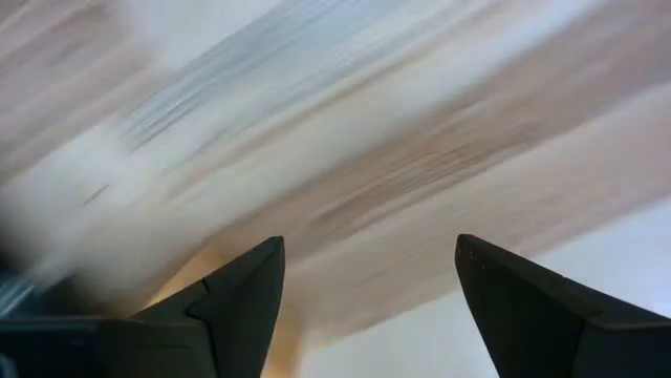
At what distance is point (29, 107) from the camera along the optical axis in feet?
0.426

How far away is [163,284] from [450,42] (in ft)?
0.505

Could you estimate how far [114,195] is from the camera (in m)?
0.139

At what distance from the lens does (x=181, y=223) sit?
14.2 centimetres

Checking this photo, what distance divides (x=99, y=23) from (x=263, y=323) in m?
0.119

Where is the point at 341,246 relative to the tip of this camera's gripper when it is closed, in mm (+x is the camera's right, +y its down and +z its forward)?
(-9, 3, 33)

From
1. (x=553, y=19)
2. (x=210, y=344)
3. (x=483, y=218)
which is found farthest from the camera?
(x=483, y=218)

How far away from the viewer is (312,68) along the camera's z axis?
0.400 feet

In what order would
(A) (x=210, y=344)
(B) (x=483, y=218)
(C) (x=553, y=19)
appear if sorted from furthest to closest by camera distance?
(B) (x=483, y=218), (C) (x=553, y=19), (A) (x=210, y=344)

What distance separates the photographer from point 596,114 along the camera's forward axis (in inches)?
4.84

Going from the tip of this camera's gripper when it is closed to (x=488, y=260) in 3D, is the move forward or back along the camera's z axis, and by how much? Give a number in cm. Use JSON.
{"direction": "back", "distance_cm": 2.3}

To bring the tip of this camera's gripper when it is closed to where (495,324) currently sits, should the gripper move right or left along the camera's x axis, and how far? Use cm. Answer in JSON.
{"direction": "right", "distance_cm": 2.9}

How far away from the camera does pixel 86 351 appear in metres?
0.037

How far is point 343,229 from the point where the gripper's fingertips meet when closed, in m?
0.032

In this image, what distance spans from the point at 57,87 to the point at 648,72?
21.5 cm

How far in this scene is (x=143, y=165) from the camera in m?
0.135

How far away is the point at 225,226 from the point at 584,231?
147 millimetres

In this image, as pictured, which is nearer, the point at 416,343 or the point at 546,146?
the point at 546,146

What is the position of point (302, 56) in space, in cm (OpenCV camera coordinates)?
(-1.3, -4.9, 12.1)

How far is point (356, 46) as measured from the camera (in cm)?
11.9

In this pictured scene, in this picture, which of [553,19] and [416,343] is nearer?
[553,19]

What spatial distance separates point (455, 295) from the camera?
0.483ft

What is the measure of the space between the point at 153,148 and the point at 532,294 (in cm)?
13.5

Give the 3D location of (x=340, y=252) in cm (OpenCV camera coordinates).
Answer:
(0.1, 2.5, 14.3)

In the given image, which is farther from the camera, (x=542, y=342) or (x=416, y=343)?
(x=416, y=343)

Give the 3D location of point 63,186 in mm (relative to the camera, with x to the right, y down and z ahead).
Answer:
(-114, -3, 139)
